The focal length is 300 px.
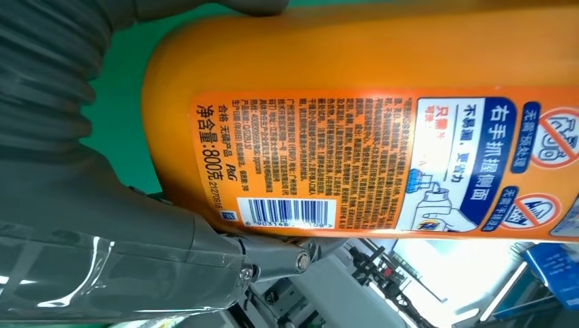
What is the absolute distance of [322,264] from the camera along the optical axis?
1292 millimetres

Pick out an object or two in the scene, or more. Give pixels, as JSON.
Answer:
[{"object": "barcode", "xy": [285, 213]}]
